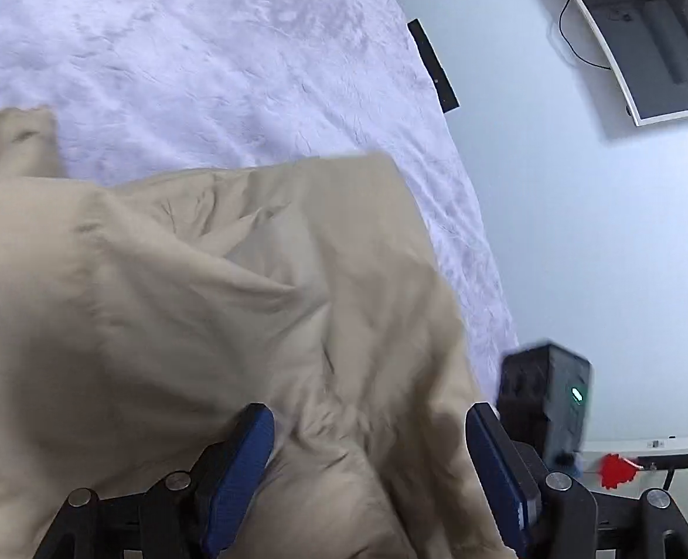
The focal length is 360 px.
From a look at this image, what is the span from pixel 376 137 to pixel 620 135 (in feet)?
3.097

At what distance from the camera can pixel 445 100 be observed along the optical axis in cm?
118.5

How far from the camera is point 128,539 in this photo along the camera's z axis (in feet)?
0.178

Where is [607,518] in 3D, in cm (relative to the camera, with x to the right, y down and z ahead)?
(5.8, 5.2, 5.2)

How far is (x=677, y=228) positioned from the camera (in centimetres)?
78.6

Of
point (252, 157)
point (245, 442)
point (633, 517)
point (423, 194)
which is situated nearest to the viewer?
point (633, 517)

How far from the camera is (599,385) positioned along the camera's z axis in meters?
1.091

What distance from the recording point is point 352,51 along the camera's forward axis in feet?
1.573

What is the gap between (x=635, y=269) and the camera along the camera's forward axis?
0.925 m

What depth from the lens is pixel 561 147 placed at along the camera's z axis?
3.275ft

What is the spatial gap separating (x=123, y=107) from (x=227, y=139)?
4.34 inches

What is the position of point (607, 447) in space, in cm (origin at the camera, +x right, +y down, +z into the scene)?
(74.4, 46.0, 74.6)

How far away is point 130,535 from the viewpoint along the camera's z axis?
2.14 inches

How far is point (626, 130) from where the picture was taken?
82.5 cm

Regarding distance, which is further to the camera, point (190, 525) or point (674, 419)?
point (674, 419)

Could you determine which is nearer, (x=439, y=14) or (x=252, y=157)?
(x=252, y=157)

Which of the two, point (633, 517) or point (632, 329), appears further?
point (632, 329)

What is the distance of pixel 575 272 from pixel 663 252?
1.116ft

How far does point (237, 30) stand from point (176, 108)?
0.183 m

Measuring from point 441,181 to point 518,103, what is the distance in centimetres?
80.2

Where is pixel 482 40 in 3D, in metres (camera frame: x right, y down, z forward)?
(0.472, -0.884, 1.037)

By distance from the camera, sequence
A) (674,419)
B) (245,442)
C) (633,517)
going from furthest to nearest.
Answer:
1. (674,419)
2. (245,442)
3. (633,517)

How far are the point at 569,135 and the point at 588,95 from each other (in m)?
0.163
